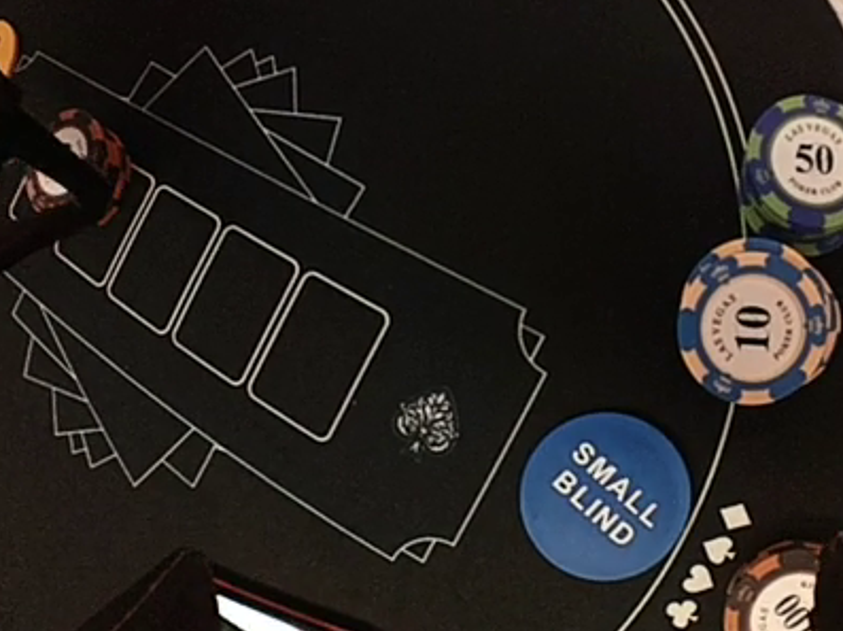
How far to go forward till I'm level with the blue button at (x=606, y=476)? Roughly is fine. 9 centimetres
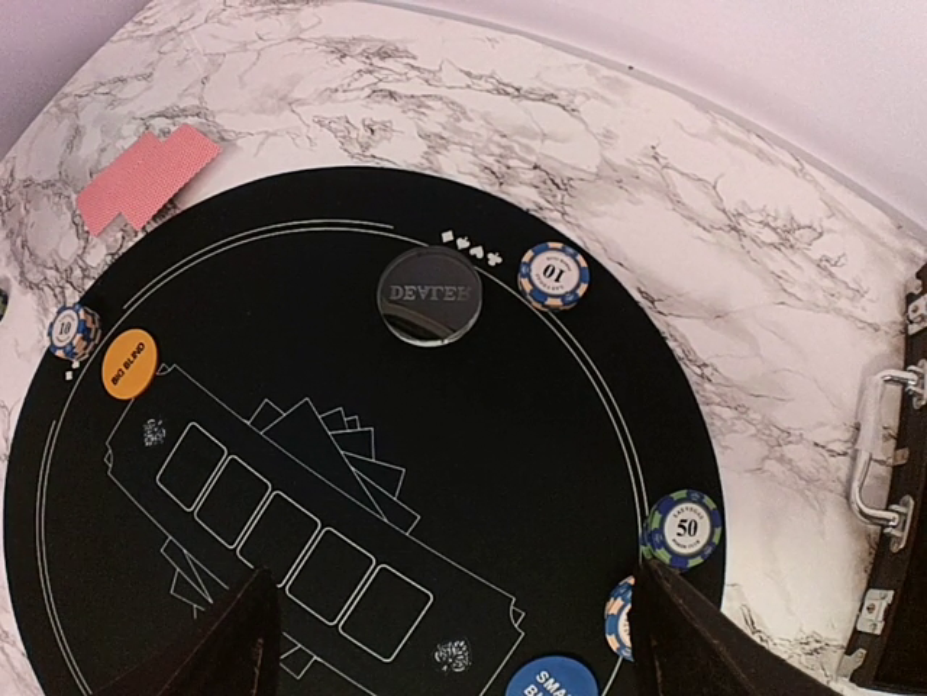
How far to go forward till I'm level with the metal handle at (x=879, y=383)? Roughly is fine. 15 centimetres
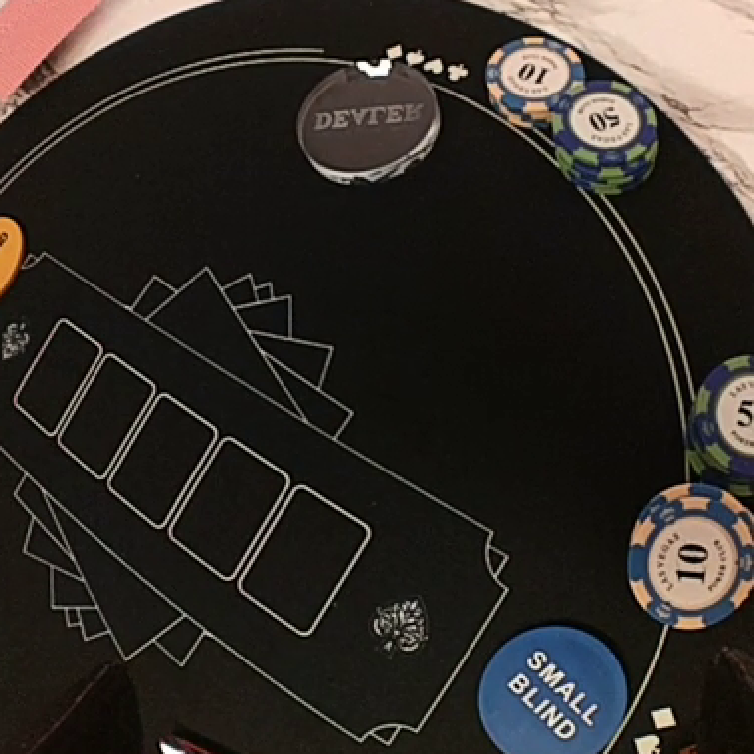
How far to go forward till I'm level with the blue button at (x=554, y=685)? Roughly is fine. 7 centimetres
